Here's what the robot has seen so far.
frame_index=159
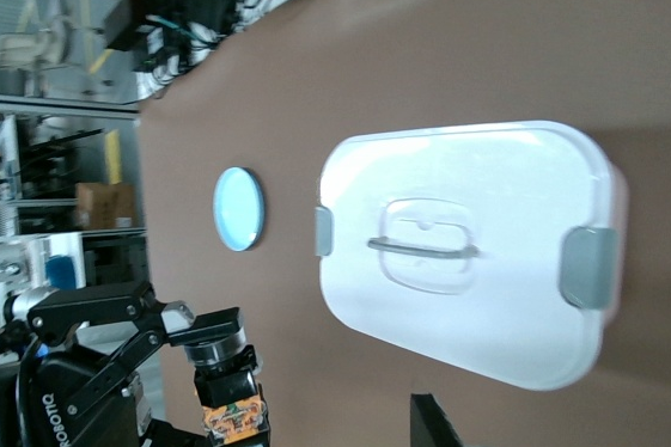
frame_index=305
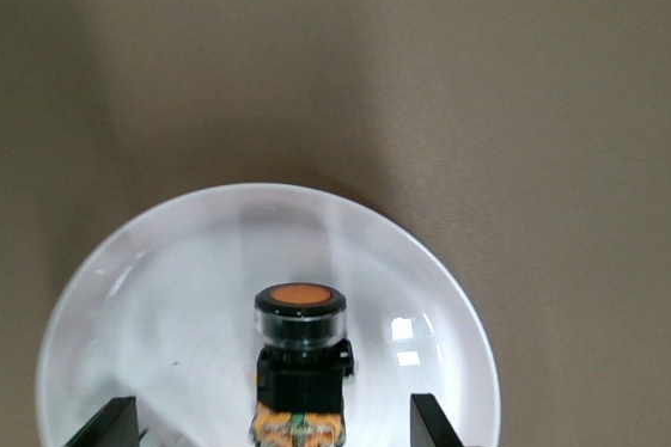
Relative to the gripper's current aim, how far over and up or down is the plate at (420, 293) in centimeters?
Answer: 5.7 right, 3.4 up
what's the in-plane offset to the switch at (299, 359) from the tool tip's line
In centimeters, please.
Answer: 0.9 right, 1.5 up
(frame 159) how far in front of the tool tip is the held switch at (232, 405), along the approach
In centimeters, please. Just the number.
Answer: 10.0
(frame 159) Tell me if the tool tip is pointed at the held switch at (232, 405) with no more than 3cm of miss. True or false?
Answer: False.
